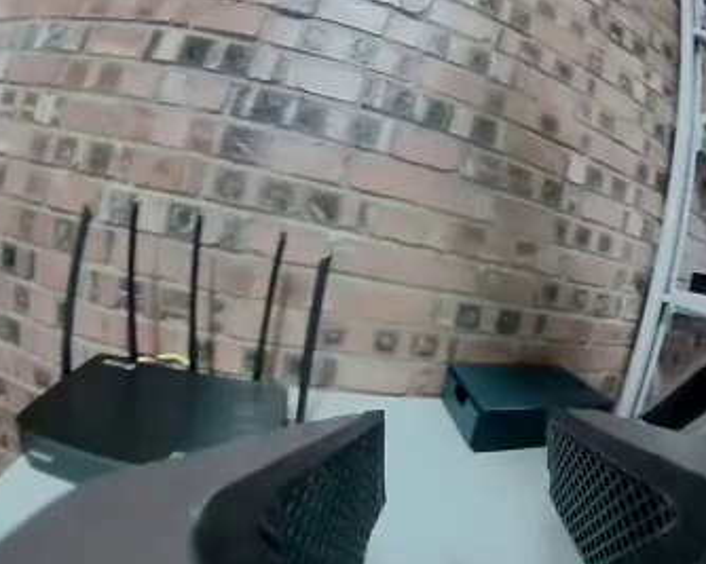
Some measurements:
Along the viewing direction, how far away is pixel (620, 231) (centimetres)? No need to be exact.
Maybe 48 centimetres.
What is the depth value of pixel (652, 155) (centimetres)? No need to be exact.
Roughly 45 centimetres from the viewpoint.
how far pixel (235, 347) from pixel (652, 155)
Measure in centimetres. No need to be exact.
Close to 88 centimetres.
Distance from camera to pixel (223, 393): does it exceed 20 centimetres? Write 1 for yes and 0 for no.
1
